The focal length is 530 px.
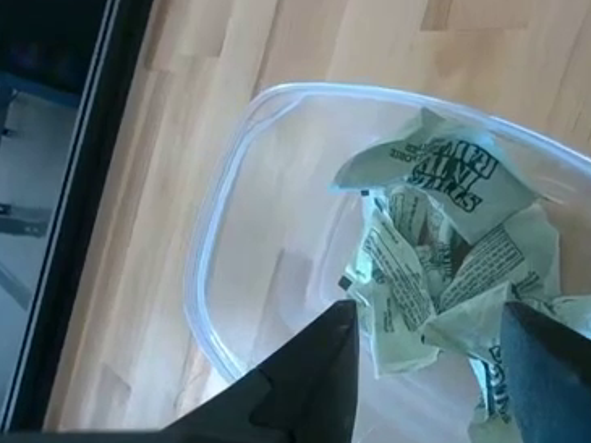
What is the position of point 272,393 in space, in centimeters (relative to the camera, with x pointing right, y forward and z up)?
(-0.3, 6.8, -2.2)

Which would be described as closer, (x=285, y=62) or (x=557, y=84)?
(x=557, y=84)

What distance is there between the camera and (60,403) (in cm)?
35.5

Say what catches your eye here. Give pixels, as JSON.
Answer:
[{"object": "clear container", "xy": [233, 212]}]

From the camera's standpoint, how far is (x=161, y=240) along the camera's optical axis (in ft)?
0.974

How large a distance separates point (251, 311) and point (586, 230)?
0.143m

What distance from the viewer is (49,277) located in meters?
0.362

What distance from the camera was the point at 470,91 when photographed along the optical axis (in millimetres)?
168

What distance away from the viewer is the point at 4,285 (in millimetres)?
2724

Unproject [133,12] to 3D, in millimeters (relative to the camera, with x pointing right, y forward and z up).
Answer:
(-102, 362, 135)

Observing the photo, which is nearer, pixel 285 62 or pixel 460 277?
pixel 460 277

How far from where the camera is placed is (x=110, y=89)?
0.365 m

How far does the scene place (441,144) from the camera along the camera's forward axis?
0.121 m

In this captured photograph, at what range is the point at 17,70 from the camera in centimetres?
219.7

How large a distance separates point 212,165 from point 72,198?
0.140 m

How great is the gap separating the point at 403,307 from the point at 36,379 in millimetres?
308

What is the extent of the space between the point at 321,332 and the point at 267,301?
0.449 feet

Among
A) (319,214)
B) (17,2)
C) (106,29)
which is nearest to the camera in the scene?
(319,214)
